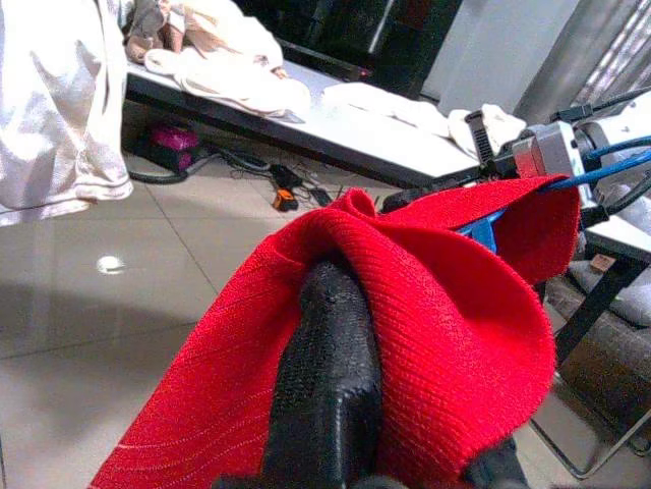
closer one (the spot at (23, 410), the spot at (454, 251)): the spot at (454, 251)
viewer distance to the spot at (310, 252): 3.6 inches
the spot at (376, 113) camera range: 30.7 inches
distance camera to the spot at (444, 270): 3.2 inches
the spot at (385, 408) depth: 2.2 inches
lens-to-spot at (479, 272) distance: 2.9 inches
3D dist the spot at (310, 252) to the spot at (23, 410): 36.8 inches
